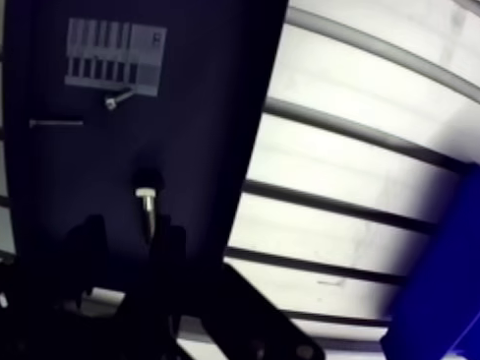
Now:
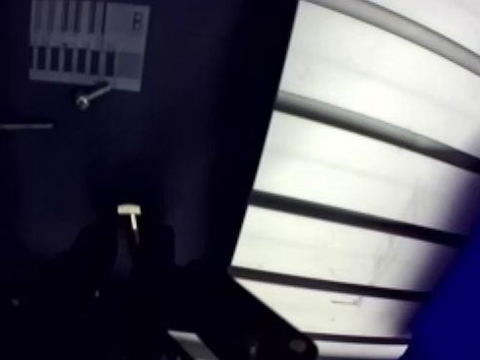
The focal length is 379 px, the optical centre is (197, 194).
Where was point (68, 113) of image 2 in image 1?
[96, 113]
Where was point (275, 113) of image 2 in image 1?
[264, 115]
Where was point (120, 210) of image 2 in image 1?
[138, 192]
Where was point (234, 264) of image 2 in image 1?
[230, 245]
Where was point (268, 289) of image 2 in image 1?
[261, 269]
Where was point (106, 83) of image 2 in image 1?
[129, 89]
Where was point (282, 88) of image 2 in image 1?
[270, 95]
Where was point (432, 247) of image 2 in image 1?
[405, 233]
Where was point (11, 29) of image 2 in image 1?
[51, 42]
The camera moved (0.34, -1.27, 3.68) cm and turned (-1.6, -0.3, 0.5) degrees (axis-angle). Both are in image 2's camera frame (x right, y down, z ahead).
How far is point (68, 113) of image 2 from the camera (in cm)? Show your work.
Match in image 1: (96, 113)
Lens distortion: too large to triangulate
Estimated depth: about 15.5 cm
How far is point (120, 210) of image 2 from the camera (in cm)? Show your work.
Match in image 1: (138, 192)
Lens distortion: small
Corrected for the turn = (138, 192) rotated by (1.6, 0.3, -0.5) degrees = (140, 182)
Shift in y = 182 - 210 = -28 px
Pixels from centre = 182 - 194 = -12 px
Depth = (focal length * move down - pixels from centre * move ahead) / shift = (379 * (-1.27) - (-12) * 3.68) / (-28) = (-481.33 - (-44.16)) / (-28) = -437.17 / (-28) = 15.6 cm
